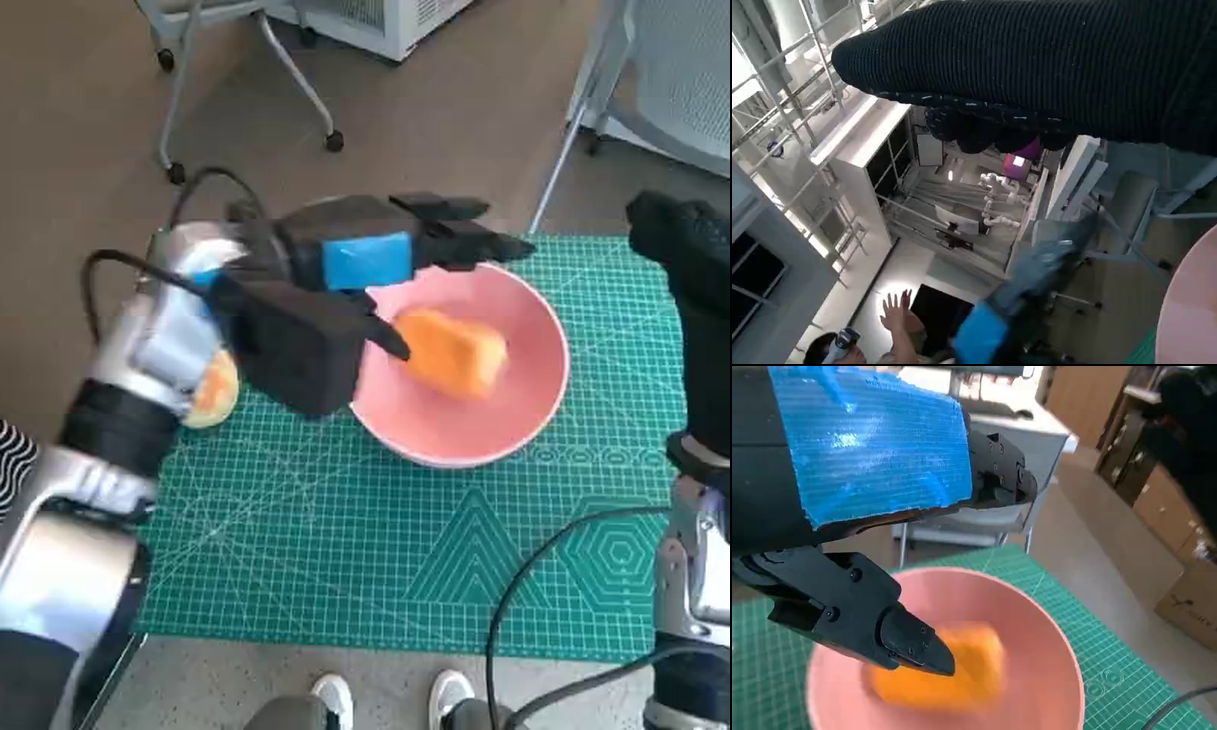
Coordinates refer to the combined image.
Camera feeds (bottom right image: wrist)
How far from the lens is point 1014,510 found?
1.017 metres

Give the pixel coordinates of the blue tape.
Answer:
[869,450]

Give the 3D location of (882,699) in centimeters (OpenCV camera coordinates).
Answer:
(-6.8, 11.2, 22.2)

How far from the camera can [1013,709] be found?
24.6cm

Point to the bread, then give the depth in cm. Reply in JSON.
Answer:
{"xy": [978, 671], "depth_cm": 20.9}

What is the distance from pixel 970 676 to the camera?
0.208 metres

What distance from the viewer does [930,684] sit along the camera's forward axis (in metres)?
0.205

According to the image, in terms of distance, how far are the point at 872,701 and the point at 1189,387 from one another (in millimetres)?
281

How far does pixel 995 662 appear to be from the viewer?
8.31 inches

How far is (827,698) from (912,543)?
4.310ft

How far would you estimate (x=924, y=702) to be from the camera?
20.6 centimetres

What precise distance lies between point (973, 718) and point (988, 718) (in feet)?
0.041

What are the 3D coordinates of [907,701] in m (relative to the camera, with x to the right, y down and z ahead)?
(-0.046, 0.106, 0.207)

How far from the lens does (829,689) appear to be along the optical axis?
195 mm

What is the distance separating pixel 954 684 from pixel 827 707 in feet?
0.268

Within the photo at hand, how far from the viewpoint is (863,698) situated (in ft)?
0.712
